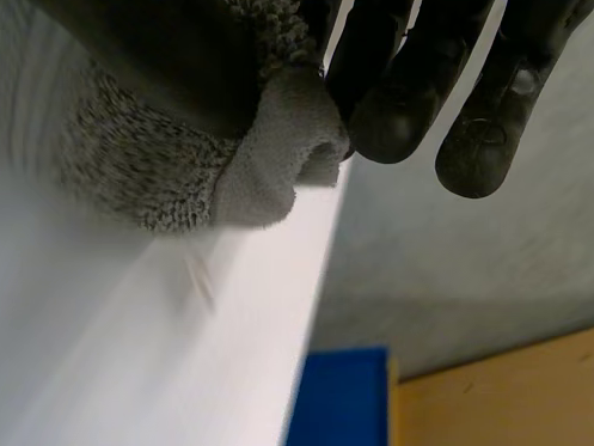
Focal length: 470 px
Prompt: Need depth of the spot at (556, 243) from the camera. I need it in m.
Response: About 0.728 m from the camera.

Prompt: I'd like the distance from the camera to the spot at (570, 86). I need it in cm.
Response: It's about 57.0 cm away.

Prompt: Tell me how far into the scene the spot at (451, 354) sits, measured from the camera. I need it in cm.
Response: 96.7 cm, roughly.

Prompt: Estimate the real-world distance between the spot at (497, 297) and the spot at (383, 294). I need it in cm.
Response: About 21.2 cm, straight-line.

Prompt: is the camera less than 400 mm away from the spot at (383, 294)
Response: no

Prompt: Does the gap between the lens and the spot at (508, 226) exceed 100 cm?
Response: no

